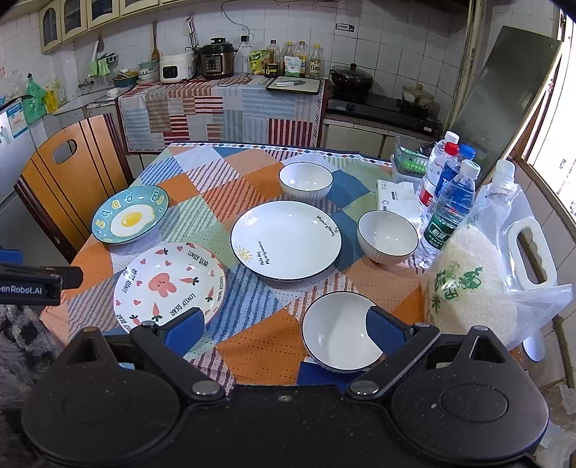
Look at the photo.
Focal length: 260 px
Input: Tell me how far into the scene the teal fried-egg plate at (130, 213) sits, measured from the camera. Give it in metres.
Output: Around 0.560 metres.
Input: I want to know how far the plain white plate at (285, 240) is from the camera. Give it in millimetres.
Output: That's 512 millimetres.
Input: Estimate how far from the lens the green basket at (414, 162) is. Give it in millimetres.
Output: The camera is 577 millimetres from the green basket at (414, 162).
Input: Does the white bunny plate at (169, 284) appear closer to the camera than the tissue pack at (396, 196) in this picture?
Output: Yep
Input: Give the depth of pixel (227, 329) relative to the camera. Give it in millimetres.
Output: Its depth is about 386 millimetres.
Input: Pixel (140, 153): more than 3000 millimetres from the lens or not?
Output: Nope
